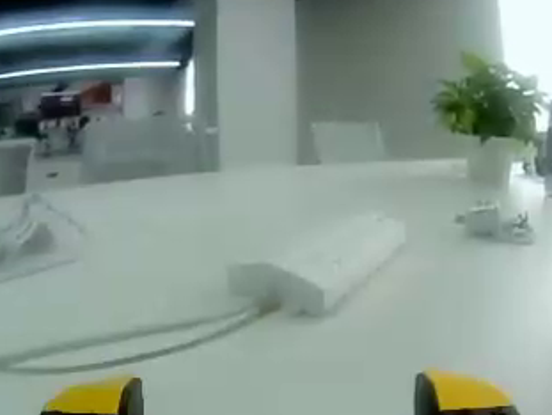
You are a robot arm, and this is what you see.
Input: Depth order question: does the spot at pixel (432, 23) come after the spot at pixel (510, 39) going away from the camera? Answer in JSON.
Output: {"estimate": true}
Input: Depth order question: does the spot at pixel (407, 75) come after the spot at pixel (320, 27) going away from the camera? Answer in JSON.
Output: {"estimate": false}
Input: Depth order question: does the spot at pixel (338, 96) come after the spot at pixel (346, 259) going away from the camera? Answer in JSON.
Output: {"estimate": true}
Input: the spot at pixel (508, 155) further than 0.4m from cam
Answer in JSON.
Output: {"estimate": true}
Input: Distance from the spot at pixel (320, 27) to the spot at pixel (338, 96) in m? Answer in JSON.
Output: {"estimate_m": 0.78}
